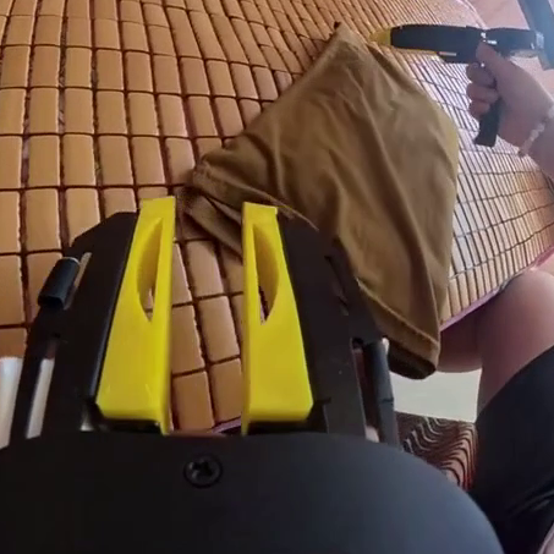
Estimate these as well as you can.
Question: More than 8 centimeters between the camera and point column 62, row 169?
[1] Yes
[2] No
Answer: [1]

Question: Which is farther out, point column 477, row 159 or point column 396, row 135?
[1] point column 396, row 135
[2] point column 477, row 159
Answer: [2]

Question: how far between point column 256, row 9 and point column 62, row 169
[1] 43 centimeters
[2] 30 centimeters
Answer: [2]

